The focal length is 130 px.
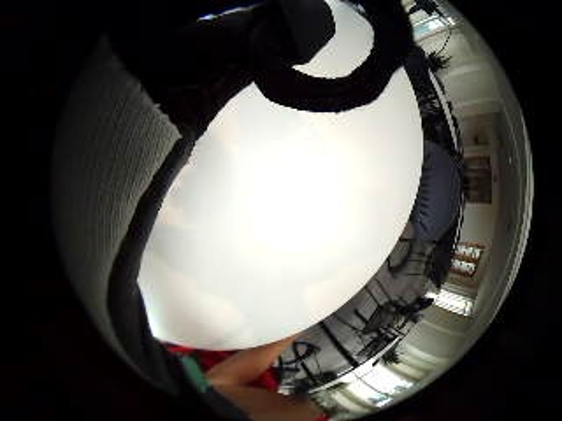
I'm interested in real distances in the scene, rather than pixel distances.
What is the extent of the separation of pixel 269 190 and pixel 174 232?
0.252ft

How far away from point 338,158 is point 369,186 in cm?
5.0

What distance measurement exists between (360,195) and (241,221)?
11.1 centimetres

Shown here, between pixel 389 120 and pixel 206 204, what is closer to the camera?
pixel 206 204

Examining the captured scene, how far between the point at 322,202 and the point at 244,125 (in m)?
0.084

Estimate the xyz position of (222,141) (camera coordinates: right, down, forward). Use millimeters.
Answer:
(-44, -43, 82)

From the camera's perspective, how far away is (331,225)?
111mm

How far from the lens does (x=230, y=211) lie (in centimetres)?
8.7

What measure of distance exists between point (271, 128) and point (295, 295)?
14.5cm

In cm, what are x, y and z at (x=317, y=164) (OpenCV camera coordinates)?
(2.5, -3.1, 10.1)

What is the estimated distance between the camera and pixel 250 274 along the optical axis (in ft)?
0.308

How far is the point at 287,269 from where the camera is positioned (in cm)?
10.3

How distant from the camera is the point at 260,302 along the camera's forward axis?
0.098 metres

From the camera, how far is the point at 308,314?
118 mm

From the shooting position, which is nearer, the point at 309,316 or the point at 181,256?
the point at 181,256

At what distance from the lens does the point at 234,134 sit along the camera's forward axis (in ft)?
0.274

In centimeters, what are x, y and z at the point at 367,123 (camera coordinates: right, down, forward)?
(9.0, -8.7, 11.6)

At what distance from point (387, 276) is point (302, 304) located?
7.947 feet

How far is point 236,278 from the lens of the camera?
0.091 meters

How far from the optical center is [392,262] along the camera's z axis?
5.120 feet

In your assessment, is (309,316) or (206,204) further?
(309,316)
